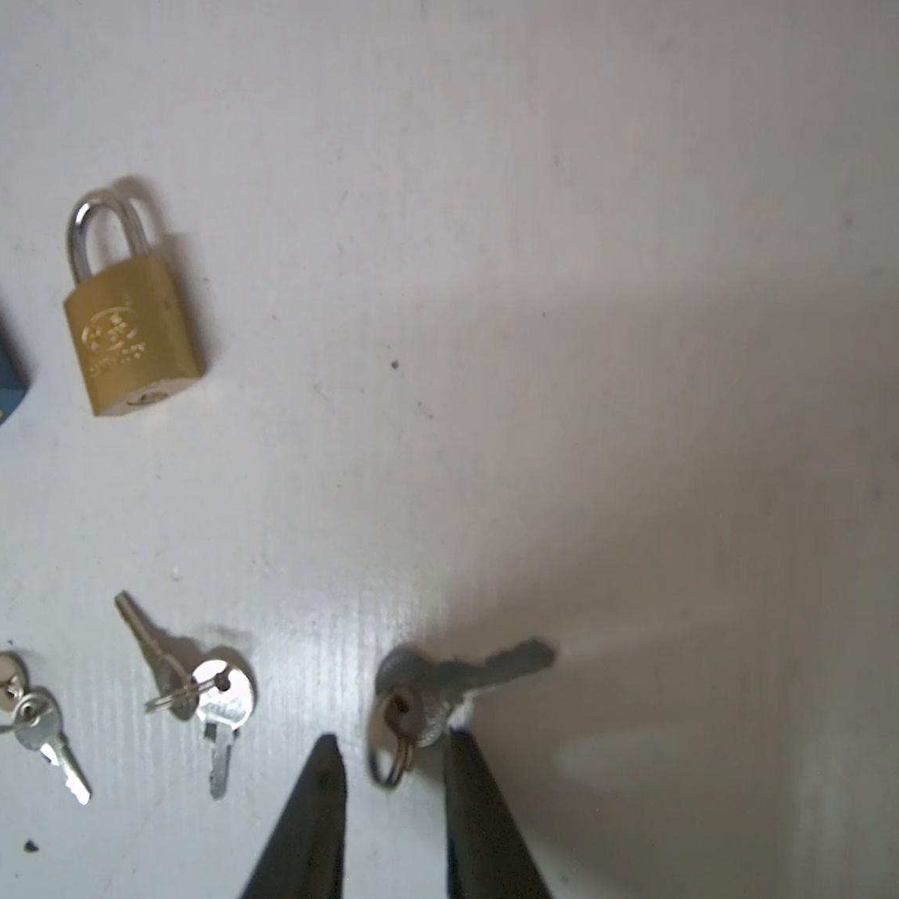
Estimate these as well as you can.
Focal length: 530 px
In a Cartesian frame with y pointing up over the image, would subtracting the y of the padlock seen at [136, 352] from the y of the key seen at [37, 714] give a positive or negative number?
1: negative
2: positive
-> 1
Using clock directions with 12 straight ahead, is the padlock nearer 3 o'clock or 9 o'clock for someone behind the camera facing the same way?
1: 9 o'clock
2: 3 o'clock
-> 1
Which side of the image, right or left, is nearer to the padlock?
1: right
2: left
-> 2
